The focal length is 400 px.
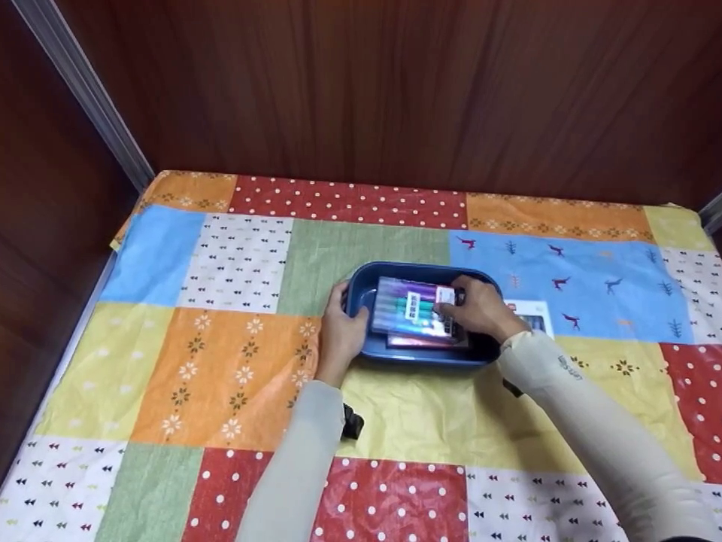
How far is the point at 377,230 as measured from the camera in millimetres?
769

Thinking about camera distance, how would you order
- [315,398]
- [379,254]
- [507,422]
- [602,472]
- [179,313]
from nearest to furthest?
[602,472] < [315,398] < [507,422] < [179,313] < [379,254]

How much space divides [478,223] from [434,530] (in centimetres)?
52.7

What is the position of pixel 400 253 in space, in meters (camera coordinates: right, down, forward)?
(0.075, -0.032, 0.739)

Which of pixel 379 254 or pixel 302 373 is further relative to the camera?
pixel 379 254

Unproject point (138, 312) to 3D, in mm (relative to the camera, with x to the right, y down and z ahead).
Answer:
(-370, 69, 662)

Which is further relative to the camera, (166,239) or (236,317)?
(166,239)

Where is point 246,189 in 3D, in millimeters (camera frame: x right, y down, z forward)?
(-233, -166, 813)

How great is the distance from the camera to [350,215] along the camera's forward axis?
78.7cm

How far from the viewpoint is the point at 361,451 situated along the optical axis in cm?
56.2

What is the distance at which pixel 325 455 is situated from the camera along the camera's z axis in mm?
476

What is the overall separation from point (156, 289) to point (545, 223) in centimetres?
73.9

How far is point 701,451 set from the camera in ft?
1.872

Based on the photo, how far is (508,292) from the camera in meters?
0.700

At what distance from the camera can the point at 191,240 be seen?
0.739 m

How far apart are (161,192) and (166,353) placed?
1.110 feet

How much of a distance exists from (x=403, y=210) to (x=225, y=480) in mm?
552

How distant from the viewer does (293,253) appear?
2.413 ft

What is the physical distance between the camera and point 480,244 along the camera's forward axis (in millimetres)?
758

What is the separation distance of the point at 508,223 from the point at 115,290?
0.733m

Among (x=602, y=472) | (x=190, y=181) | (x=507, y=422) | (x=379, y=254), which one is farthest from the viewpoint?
(x=190, y=181)

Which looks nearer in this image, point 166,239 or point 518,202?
point 166,239

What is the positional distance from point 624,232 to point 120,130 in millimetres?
975
